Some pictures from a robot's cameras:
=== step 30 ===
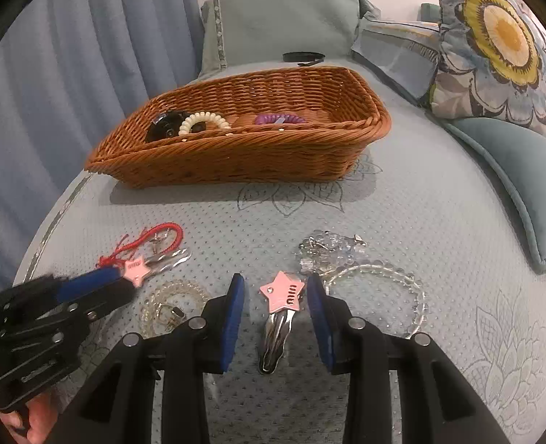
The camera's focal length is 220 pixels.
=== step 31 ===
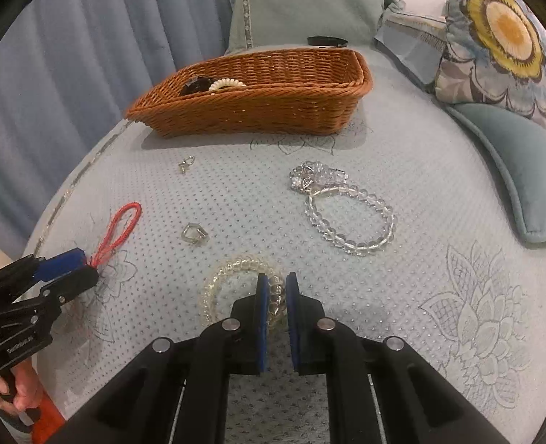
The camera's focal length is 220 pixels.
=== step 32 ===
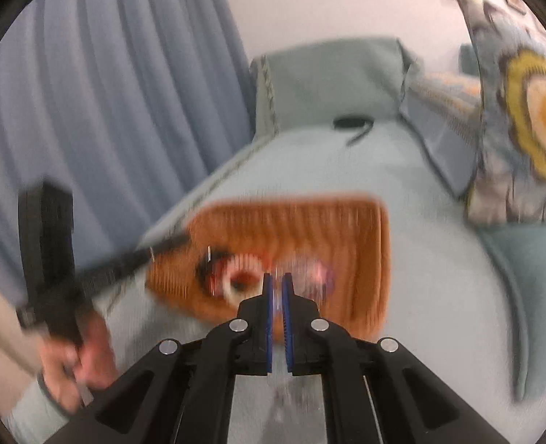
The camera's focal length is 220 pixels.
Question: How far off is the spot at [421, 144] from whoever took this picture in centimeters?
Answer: 57.5 cm

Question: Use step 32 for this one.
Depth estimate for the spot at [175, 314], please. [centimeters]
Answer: 27.9 cm

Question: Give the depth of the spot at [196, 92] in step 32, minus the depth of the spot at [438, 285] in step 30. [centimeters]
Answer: 65.0 cm

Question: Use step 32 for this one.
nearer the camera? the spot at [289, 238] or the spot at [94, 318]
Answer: the spot at [94, 318]

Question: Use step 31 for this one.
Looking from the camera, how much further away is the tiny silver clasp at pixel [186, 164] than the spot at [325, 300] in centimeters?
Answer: 9.6 cm

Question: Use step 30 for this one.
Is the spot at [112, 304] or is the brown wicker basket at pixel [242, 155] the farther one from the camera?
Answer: the brown wicker basket at pixel [242, 155]

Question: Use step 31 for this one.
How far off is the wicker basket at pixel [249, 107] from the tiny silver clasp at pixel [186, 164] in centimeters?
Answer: 8.5 cm

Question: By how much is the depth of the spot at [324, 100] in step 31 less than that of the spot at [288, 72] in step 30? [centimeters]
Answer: 8.2 cm

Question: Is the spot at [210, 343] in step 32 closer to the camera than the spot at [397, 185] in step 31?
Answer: yes

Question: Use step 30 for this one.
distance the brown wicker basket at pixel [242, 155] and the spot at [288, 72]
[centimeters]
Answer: 17.4 cm

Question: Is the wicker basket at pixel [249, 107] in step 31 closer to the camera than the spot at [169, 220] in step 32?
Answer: yes

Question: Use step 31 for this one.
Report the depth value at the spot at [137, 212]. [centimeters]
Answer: 18.2 cm

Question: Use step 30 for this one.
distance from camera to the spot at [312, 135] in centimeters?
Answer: 11.9 cm

